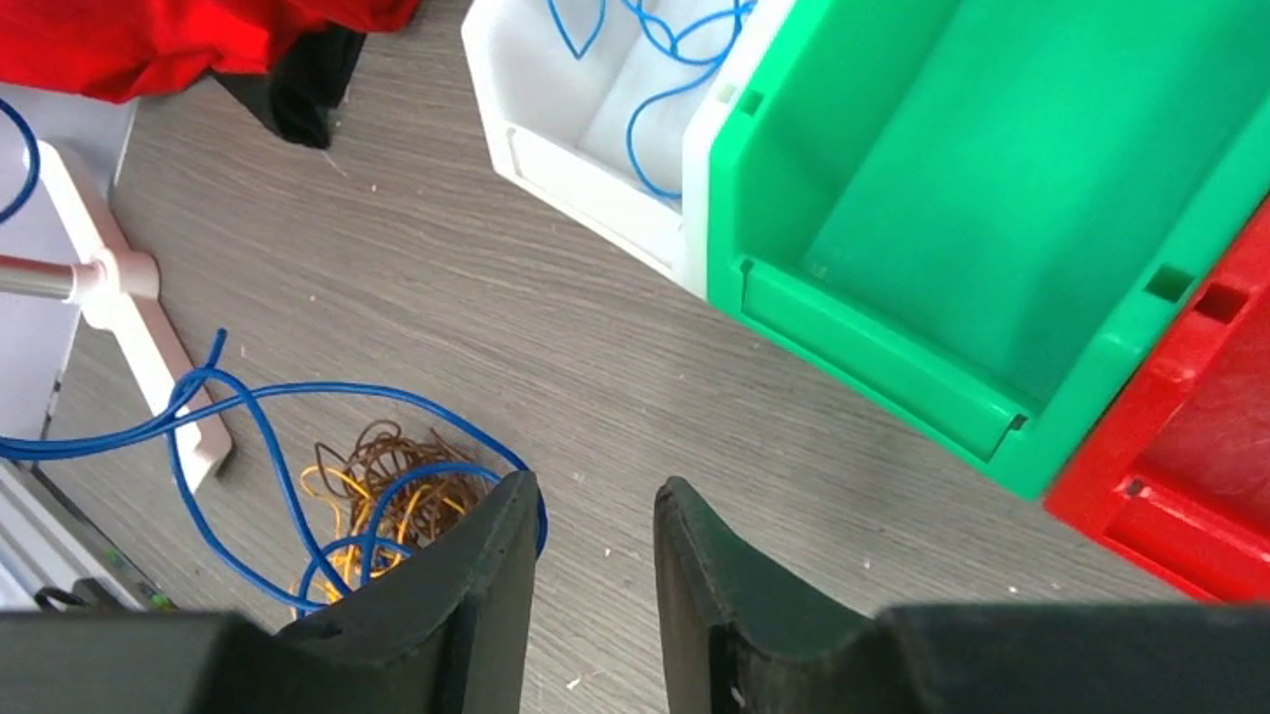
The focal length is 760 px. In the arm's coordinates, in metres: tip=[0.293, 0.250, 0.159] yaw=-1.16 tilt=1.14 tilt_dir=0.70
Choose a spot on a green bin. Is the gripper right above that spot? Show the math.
Green bin: at (1010, 140)
Spot straight below the gripper: (809, 510)
Offset right in the image ≈ 0.075 m
Offset up in the image ≈ 0.118 m
Image right, in the arm's axes = (cos(yaw), sin(yaw)) = (cos(-1.16), sin(-1.16)) = (0.399, -0.917)
Image up, in the arm's axes = (-sin(yaw), cos(yaw)) = (0.917, 0.399)
Move = offset right × image right + offset up × image up = 0.075 × (0.399, -0.917) + 0.118 × (0.917, 0.399) = (0.138, -0.022) m
New position = tip + move = (0.293, 0.250) + (0.138, -0.022) = (0.431, 0.228) m
Distance to move = √(0.138² + (-0.022)²) = 0.140 m
Lined up (within 0.02 m)? 0.140 ≥ 0.02, so no
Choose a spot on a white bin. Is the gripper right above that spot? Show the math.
White bin: at (557, 102)
Spot straight below the gripper: (809, 510)
Offset right in the image ≈ -0.087 m
Offset up in the image ≈ 0.169 m
Image right, in the arm's axes = (cos(yaw), sin(yaw)) = (cos(-1.16), sin(-1.16)) = (0.399, -0.917)
Image up, in the arm's axes = (-sin(yaw), cos(yaw)) = (0.917, 0.399)
Move = offset right × image right + offset up × image up = -0.087 × (0.399, -0.917) + 0.169 × (0.917, 0.399) = (0.120, 0.147) m
New position = tip + move = (0.293, 0.250) + (0.120, 0.147) = (0.413, 0.397) m
Distance to move = √(0.120² + 0.147²) = 0.190 m
Lined up (within 0.02 m)? 0.190 ≥ 0.02, so no
